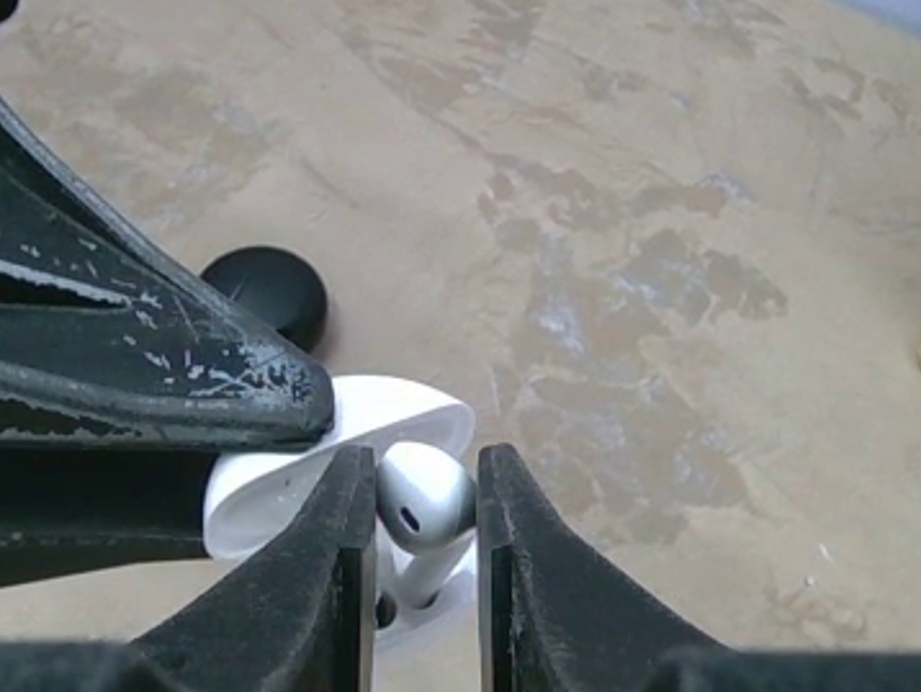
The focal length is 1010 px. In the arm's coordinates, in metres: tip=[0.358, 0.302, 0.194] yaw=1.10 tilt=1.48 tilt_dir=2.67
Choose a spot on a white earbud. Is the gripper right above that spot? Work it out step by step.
White earbud: pixel (423, 487)
Going straight down, the gripper lands at: (428, 468)
Offset right in the picture: about -0.001 m
Offset up in the picture: about -0.006 m
Picture right, in the arm's axes = (cos(yaw), sin(yaw)) = (cos(1.10), sin(1.10)) = (0.454, 0.891)
Picture up, in the arm's axes = (-sin(yaw), cos(yaw)) = (-0.891, 0.454)
Move = offset right * picture right + offset up * picture up = -0.001 * (0.454, 0.891) + (-0.006) * (-0.891, 0.454) = (0.005, -0.004) m
Goal = tip + move = (0.358, 0.302) + (0.005, -0.004) = (0.363, 0.298) m
Distance to move = sqrt(0.005^2 + (-0.004)^2) = 0.006 m
Lined up (within 0.02 m)? 0.006 < 0.02, so yes
